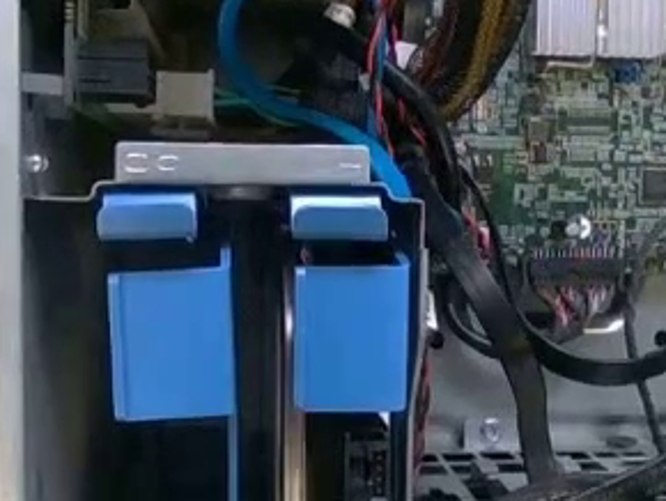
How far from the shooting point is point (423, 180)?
0.219 meters

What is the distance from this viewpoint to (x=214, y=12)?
10.15 inches

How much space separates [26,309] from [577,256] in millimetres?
204

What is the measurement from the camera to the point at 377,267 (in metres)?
0.160

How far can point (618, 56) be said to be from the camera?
11.66 inches

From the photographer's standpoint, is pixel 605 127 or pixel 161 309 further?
pixel 605 127

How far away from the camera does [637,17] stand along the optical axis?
0.967ft

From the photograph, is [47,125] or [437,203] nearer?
[47,125]

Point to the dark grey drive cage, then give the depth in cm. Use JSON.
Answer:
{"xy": [65, 389], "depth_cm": 17.6}

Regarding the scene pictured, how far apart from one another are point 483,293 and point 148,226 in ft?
0.257

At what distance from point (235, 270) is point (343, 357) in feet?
0.087

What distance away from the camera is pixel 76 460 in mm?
196

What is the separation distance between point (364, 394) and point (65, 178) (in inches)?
2.62

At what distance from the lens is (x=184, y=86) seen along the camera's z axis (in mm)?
206

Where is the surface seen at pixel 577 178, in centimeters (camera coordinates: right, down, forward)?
(8.1, -2.4, 30.2)

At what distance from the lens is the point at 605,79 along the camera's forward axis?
0.301m

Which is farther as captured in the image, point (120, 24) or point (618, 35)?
point (618, 35)

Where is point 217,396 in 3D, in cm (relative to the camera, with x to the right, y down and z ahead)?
(-2.0, 2.6, 15.9)

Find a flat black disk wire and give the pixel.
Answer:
[616, 488]
